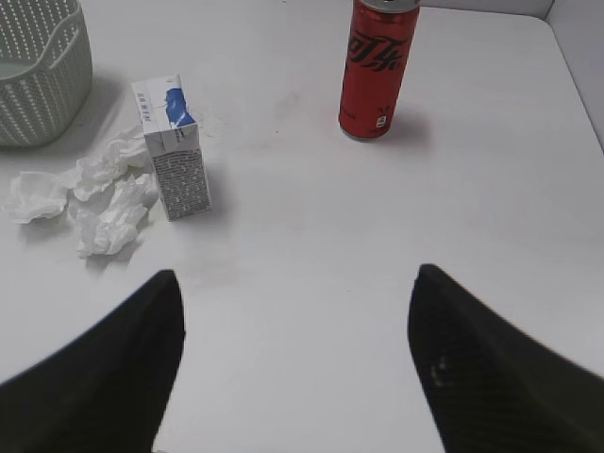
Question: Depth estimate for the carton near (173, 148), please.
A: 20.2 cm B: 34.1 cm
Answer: B

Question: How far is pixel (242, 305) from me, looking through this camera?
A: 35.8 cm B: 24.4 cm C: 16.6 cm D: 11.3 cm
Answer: A

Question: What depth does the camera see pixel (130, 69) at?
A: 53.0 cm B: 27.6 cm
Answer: A

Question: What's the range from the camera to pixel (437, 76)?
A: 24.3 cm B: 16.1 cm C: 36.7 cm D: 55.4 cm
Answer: D

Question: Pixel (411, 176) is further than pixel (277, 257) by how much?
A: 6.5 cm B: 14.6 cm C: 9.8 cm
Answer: A

